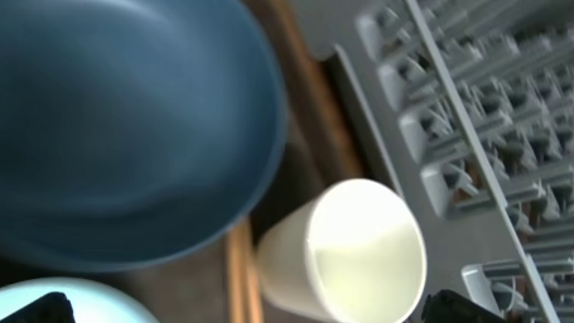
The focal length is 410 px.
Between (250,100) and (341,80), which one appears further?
(341,80)

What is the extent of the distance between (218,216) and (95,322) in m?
0.081

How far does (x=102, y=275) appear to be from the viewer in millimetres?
220

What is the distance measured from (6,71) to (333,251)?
22.3 cm

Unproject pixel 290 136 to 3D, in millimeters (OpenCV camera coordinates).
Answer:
(2, -19, 316)

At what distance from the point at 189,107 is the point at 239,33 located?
0.058m

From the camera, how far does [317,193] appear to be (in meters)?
0.311

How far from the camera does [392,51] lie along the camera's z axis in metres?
0.296

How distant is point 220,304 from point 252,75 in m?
0.146

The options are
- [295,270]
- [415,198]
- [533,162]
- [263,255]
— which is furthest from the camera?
[533,162]

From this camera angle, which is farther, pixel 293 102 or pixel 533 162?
pixel 533 162

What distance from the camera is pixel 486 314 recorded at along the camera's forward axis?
0.082 meters

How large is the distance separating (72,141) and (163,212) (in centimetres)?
6.7

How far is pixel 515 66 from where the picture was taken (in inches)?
19.28

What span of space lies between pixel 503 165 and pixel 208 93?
0.304 m

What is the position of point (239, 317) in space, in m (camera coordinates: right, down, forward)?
(-0.030, 0.096, 0.249)

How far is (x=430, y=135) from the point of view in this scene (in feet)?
0.939

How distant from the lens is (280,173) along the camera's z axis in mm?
301

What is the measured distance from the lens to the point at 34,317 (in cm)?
7.6

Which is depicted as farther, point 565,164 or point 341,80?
point 565,164

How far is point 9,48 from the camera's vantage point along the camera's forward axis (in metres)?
0.222

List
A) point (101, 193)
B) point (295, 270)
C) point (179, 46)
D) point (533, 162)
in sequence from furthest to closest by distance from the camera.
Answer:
point (533, 162) → point (179, 46) → point (101, 193) → point (295, 270)

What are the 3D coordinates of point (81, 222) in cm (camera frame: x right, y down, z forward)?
(-11.3, 3.4, 21.5)
